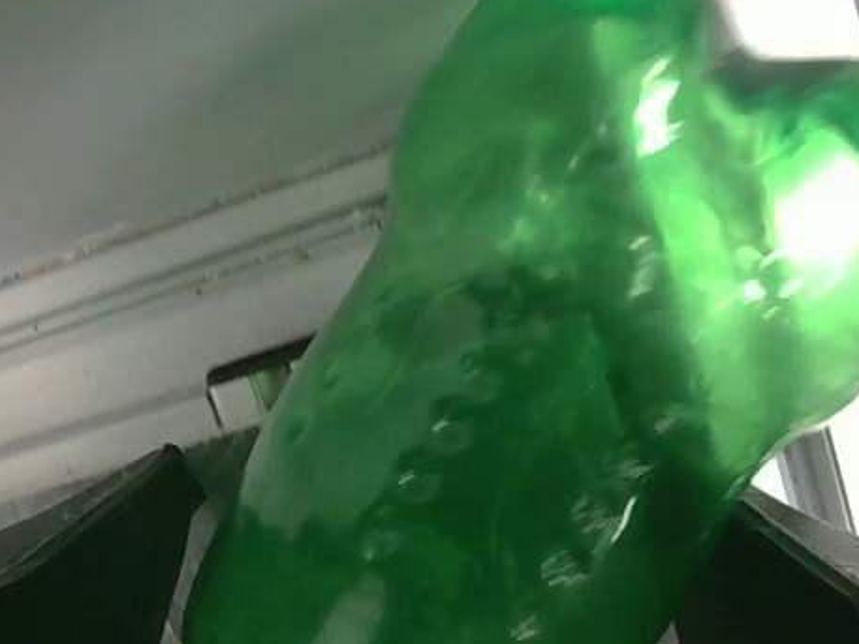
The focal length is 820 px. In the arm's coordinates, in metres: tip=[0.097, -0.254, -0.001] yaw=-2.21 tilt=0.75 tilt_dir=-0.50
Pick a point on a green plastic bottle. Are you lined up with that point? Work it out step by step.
Green plastic bottle: pixel (534, 408)
Going straight down, the gripper lands at: (416, 463)
Gap right in the picture ≈ 0.020 m
Gap up in the picture ≈ 0.021 m
Picture right, in the arm's axes = (cos(yaw), sin(yaw)) = (cos(-2.21), sin(-2.21)) = (-0.597, -0.803)
Picture up, in the arm's axes = (-sin(yaw), cos(yaw)) = (0.803, -0.597)
Move = gap right × picture right + gap up × picture up = 0.020 × (-0.597, -0.803) + 0.021 × (0.803, -0.597) = (0.005, -0.029) m
New position = tip + move = (0.097, -0.254) + (0.005, -0.029) = (0.102, -0.283) m
Distance to move = √(0.005² + (-0.029)²) = 0.029 m
Lined up (within 0.02 m)? 0.029 ≥ 0.02, so no
